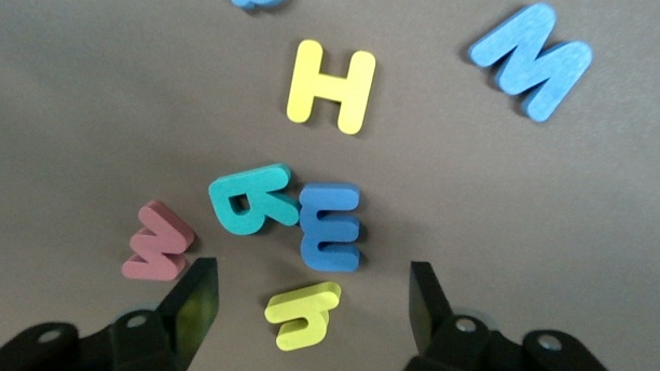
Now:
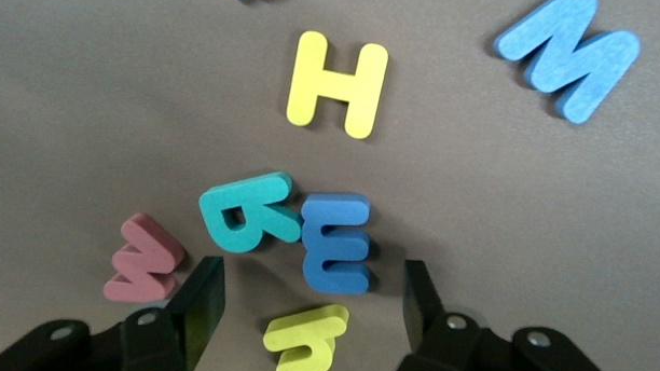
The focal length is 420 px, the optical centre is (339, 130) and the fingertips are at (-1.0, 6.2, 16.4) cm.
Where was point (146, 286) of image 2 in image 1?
[160, 265]
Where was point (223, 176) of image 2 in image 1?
[230, 167]
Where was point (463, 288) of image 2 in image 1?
[442, 267]
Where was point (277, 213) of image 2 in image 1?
[278, 199]
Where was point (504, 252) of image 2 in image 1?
[478, 235]
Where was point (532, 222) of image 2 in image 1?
[502, 208]
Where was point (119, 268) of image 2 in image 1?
[136, 249]
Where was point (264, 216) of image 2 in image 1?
[266, 202]
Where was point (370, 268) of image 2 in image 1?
[360, 249]
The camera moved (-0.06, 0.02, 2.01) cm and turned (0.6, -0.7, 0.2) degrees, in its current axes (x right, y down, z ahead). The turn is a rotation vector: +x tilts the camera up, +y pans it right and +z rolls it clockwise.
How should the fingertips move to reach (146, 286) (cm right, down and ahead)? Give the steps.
Match in image 1: (160, 265)
Lens distortion: small
Without the rotation = (160, 265) rotated by (-0.6, 0.7, -0.2) degrees = (166, 270)
Shift in x = 166 - 146 = 20 px
Pixels from centre = 166 - 339 = -173 px
Depth = (focal length · move right - pixels from centre · move ahead) / shift = (420 · (-0.06) - (-173) · 2.01) / 20 = (-25.2 - (-347.73)) / 20 = 322.53 / 20 = 16.1 cm
Right of the camera = (x - centre x) · depth / focal length = (146 - 339) · 16.1 / 420 = -7.4 cm
Down from the camera = (y - centre y) · depth / focal length = (286 - 130) · 16.1 / 420 = 6.0 cm
Offset = (right, down, depth) - fingertips = (-7.4, 6.0, 16.1) - (-1.0, 6.2, 16.4) = (-6.4, -0.2, -0.3) cm
Between the fingers? no
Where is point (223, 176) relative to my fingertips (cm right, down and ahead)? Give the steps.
Match in image 1: (230, 167)
Lens distortion: small
Without the rotation = (230, 167) rotated by (-0.6, 0.7, -0.2) degrees = (235, 172)
Shift in x = 235 - 223 = 12 px
Pixels from centre = 235 - 339 = -104 px
Depth = (focal length · move right - pixels from centre · move ahead) / shift = (420 · (-0.06) - (-104) · 2.01) / 12 = (-25.2 - (-209.04)) / 12 = 183.84 / 12 = 15.3 cm
Right of the camera = (x - centre x) · depth / focal length = (223 - 339) · 15.3 / 420 = -4.2 cm
Down from the camera = (y - centre y) · depth / focal length = (176 - 130) · 15.3 / 420 = 1.7 cm
Offset = (right, down, depth) - fingertips = (-4.2, 1.7, 15.3) - (-1.0, 6.2, 16.4) = (-3.2, -4.5, -1.1) cm
Between the fingers? no
